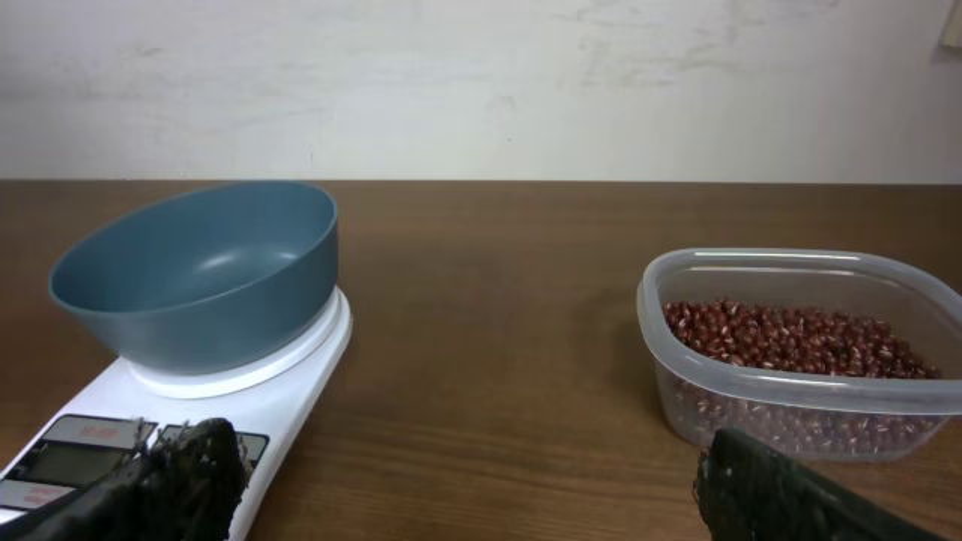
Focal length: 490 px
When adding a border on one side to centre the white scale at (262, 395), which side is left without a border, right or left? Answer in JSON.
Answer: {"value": "right"}
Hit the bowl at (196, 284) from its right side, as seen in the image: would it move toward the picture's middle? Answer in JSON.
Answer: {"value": "no"}
